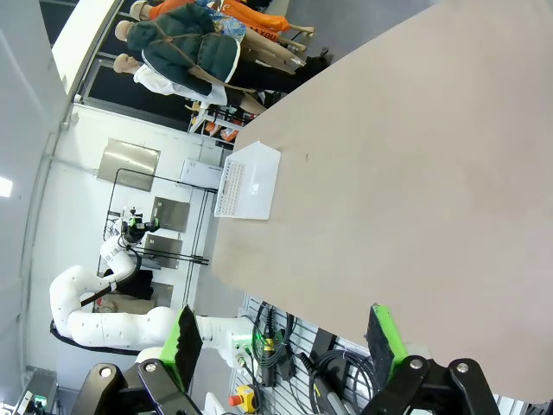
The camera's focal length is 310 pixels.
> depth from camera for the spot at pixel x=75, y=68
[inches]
Around 121.5 inches.
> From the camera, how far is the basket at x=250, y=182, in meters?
Around 1.001 meters.
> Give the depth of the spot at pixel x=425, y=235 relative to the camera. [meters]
Around 0.401 meters.
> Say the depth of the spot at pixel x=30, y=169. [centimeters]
Around 275.7 centimeters.
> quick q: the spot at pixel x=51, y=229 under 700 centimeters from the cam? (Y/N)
Y.
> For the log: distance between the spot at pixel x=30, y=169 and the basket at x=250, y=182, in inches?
Around 128.4 inches.
